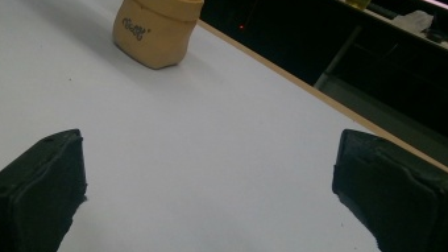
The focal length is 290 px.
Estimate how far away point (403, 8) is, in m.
1.307
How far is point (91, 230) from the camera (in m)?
0.146
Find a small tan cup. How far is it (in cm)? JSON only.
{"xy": [156, 20], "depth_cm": 27.7}
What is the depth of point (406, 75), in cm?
143.8
